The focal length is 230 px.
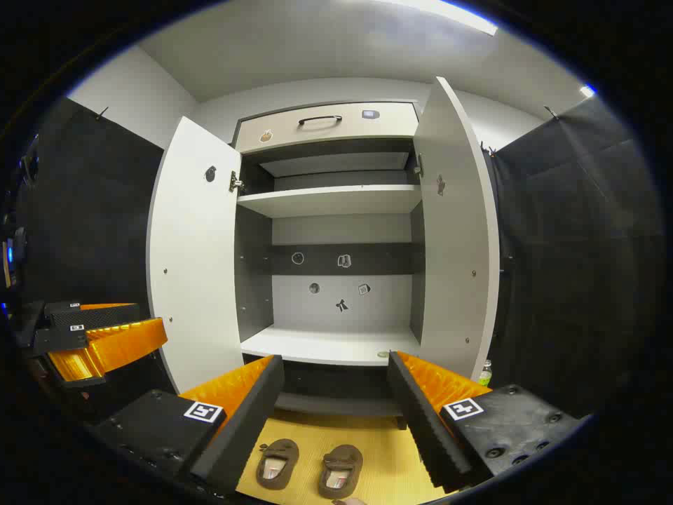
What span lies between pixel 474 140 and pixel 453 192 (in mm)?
104

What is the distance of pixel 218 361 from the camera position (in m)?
0.402

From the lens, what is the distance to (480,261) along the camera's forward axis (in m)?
0.216

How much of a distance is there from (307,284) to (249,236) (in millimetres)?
280

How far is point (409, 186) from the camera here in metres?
0.503

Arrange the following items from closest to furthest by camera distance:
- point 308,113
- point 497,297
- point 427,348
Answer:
point 497,297
point 427,348
point 308,113

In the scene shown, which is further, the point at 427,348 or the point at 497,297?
the point at 427,348

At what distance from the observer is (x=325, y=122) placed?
50.1cm

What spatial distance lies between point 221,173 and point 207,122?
163.4cm

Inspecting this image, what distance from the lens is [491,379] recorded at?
86.2 centimetres

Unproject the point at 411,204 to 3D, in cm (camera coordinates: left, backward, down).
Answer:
(-22.4, -62.3, -16.3)

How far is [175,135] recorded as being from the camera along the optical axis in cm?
28.4

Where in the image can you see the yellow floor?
(386, 449)

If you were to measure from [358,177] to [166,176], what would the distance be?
0.638 meters

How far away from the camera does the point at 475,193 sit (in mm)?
220

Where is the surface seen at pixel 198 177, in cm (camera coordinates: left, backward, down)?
(29.0, -37.8, -18.3)

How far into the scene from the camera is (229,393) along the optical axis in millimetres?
83

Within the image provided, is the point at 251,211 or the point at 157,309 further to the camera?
the point at 251,211
